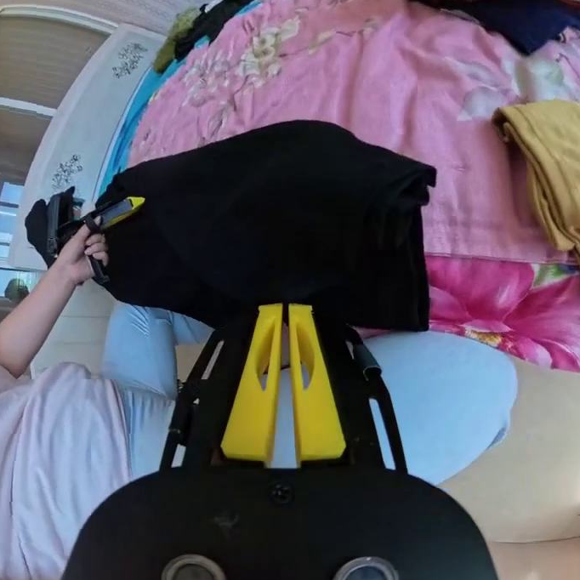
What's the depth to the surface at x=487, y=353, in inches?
Estimated at 5.8 in.

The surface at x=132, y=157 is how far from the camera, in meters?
Somewhere near 0.757 m.

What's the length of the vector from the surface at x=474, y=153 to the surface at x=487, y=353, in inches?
About 6.2 in apart.

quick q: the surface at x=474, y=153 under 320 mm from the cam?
Yes

